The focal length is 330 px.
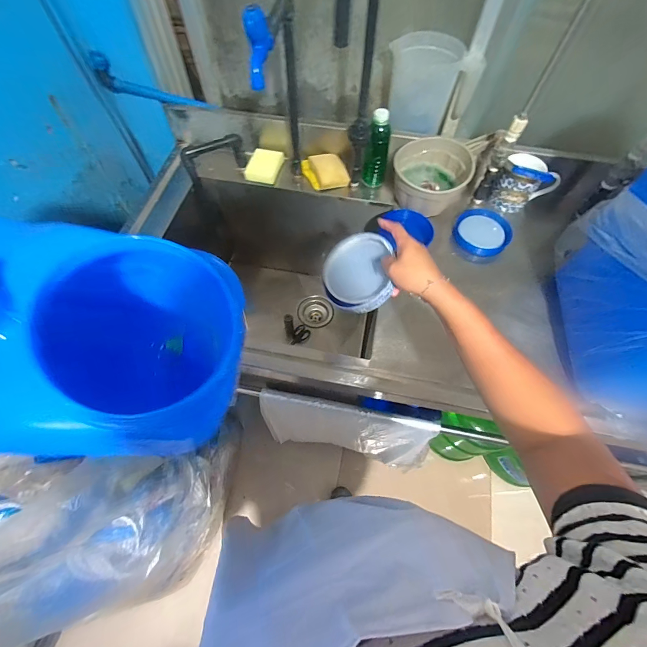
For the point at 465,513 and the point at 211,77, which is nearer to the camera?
the point at 211,77

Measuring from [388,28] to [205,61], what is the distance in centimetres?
48.0

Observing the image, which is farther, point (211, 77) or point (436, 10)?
point (211, 77)

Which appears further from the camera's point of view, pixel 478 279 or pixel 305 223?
pixel 305 223

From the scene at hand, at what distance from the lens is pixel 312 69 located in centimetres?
82.6

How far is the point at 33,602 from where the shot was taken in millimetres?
594

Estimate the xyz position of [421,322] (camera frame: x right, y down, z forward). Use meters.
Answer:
(0.204, -0.003, 0.687)

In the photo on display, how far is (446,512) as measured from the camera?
145.1 cm

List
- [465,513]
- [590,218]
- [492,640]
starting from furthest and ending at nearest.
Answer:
[465,513]
[590,218]
[492,640]

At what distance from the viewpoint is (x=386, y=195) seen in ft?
2.820

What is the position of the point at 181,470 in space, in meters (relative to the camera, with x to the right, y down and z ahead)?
(-0.372, 0.384, 0.857)

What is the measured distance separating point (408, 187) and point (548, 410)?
0.549m

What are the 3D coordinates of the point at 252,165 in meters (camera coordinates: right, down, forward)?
(-0.185, -0.412, 0.855)

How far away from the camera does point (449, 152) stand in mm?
775

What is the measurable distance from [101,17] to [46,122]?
259mm

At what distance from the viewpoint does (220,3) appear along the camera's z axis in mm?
765

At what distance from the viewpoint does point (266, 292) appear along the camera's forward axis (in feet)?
3.846

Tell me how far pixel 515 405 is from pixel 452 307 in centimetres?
13.2

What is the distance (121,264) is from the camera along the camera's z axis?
0.225 m

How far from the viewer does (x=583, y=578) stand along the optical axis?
200mm

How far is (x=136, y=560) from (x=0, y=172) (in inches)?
34.50

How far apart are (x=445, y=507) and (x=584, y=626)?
1487 mm

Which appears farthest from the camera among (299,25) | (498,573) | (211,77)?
(211,77)
